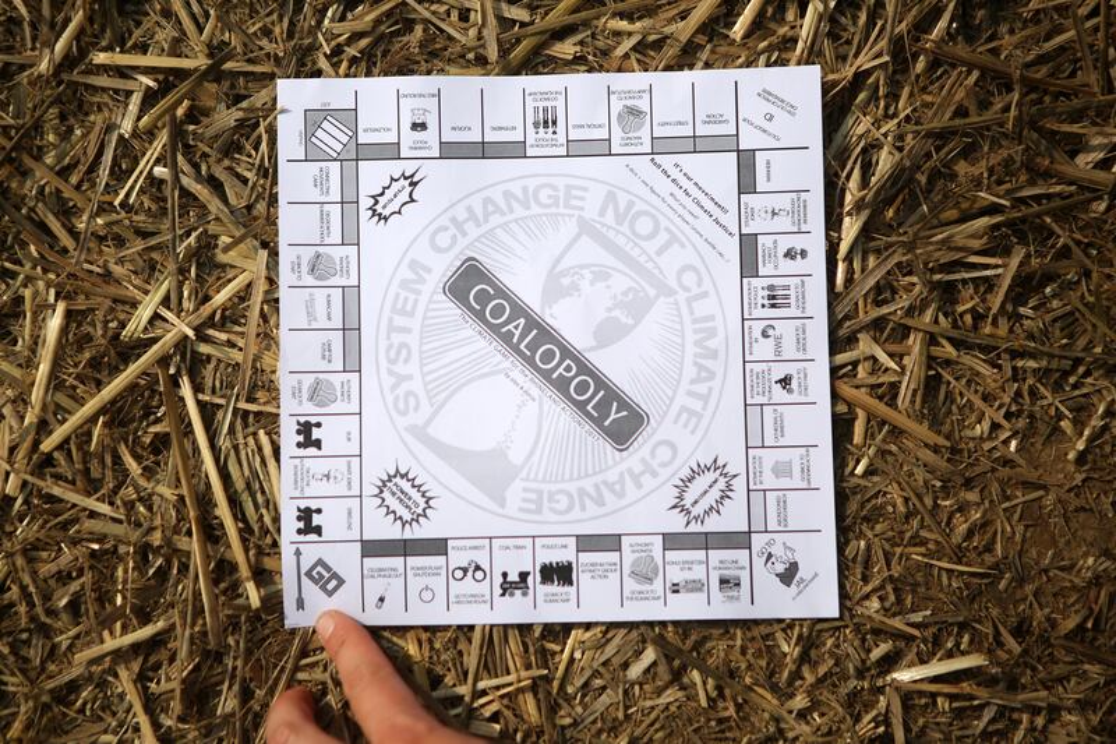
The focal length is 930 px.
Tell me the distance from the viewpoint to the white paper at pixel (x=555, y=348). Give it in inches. 13.9 inches
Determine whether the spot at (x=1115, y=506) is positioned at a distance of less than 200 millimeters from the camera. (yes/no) no
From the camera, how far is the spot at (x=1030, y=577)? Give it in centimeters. 34.9 centimeters
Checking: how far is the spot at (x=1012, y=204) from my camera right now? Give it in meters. 0.350 meters
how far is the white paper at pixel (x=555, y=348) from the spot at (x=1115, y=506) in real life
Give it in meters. 0.219 meters
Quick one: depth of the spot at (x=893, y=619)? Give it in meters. 0.347 meters
